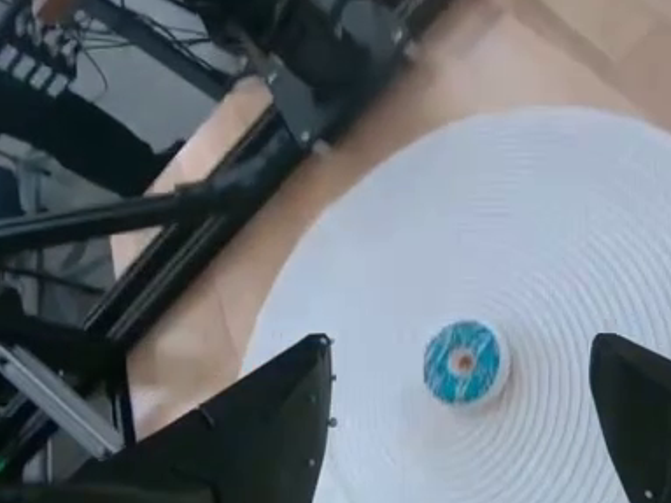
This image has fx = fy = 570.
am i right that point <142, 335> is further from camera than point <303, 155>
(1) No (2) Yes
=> (2) Yes
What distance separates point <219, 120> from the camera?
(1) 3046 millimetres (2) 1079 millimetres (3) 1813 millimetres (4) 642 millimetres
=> (4) 642 millimetres
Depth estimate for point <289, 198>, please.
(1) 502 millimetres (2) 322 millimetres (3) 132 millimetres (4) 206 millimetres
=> (1) 502 millimetres
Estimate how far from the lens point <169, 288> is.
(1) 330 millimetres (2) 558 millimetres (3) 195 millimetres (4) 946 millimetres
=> (2) 558 millimetres
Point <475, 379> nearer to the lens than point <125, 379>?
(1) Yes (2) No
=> (1) Yes
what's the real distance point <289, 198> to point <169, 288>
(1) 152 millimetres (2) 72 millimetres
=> (1) 152 millimetres
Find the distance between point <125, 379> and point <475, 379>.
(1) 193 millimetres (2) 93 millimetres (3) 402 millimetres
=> (3) 402 millimetres
